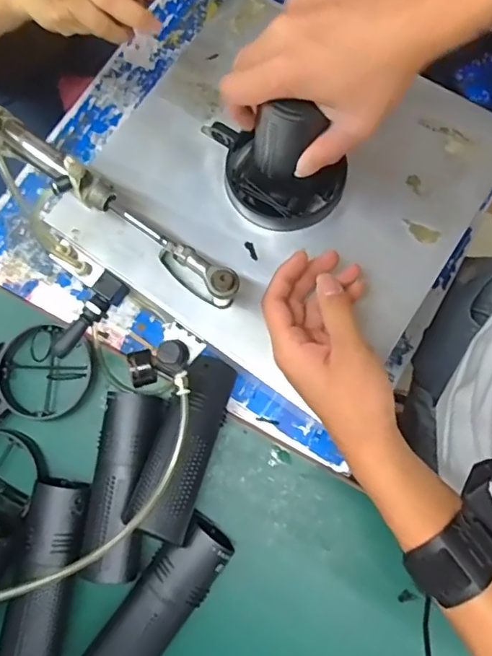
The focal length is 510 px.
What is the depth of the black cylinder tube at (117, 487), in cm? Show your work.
Endpoints: (136, 393), (106, 584)
Real size ≈ 18.2 cm
Apparent size = sqrt((136 - 106)^2 + (584 - 393)^2) = 193 px
Distance = focal length * real size / apparent size = 510 * 18.2 / 193 = 48.1 cm
